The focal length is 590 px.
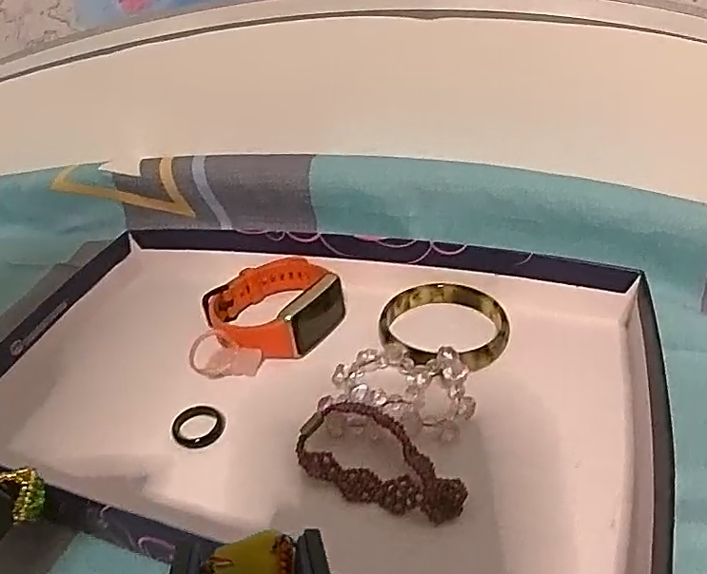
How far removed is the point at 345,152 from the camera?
14.99 inches

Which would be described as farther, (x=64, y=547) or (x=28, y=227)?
(x=28, y=227)

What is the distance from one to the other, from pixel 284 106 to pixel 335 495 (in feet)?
0.880

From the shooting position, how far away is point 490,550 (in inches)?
6.97

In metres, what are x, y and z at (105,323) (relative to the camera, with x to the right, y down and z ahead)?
(-0.140, 0.018, 0.311)

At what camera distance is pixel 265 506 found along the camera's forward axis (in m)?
0.198

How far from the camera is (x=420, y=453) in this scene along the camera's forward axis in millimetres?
210

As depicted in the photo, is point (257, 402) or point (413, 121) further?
point (413, 121)

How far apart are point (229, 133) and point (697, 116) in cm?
30.6

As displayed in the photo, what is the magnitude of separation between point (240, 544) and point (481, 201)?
0.893 ft

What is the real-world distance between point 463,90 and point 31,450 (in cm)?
30.5

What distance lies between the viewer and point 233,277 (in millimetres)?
331

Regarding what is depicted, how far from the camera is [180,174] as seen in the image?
40.9 cm

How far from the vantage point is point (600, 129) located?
1.025 ft

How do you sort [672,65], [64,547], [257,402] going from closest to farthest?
1. [64,547]
2. [257,402]
3. [672,65]

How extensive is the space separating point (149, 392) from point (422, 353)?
126mm

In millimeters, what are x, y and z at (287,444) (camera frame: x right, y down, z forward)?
(-26, 62, 224)

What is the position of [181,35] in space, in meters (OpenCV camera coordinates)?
(-0.110, -0.182, 0.372)

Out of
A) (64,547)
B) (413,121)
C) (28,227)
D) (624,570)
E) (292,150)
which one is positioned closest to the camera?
(624,570)

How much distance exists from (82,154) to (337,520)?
401 millimetres

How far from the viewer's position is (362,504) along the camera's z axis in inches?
7.75

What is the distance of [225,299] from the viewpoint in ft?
0.962

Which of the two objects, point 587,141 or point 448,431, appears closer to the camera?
point 448,431
